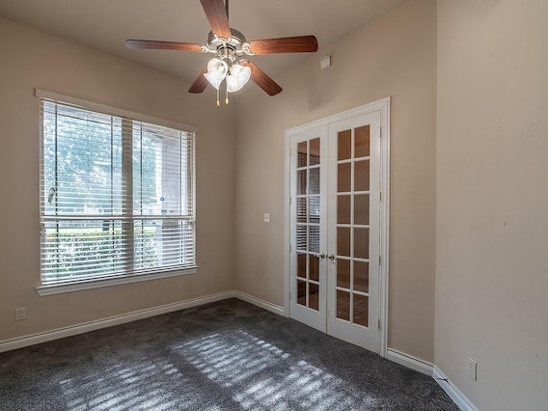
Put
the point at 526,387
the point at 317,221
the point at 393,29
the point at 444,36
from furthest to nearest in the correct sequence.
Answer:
the point at 317,221, the point at 393,29, the point at 444,36, the point at 526,387

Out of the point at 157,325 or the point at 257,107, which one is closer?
the point at 157,325

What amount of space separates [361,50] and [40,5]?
3011mm

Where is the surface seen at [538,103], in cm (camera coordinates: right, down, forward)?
(130, -50, 135)

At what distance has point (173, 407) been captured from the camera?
75.3 inches

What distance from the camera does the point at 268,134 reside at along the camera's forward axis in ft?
12.7

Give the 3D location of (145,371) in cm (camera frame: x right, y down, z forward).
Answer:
(-109, 141, 235)

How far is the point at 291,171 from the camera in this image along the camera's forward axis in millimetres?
3504

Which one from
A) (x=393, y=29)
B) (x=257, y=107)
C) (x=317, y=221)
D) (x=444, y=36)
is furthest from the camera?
(x=257, y=107)

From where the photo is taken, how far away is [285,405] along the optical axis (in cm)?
194

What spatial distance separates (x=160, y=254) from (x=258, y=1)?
309cm

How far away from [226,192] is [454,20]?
332 centimetres

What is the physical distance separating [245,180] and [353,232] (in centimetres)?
199

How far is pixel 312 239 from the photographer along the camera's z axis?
3280mm

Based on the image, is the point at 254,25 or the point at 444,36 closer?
the point at 444,36

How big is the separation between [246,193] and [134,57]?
2.22 m

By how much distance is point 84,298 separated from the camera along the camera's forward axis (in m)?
3.11

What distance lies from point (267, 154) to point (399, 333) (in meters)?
2.63

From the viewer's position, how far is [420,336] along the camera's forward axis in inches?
91.9

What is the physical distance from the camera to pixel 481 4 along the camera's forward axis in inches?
69.6

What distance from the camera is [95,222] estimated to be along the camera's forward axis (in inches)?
125

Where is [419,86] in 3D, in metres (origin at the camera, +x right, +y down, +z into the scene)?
(1.24, -1.02, 2.36)

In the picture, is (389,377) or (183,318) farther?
(183,318)
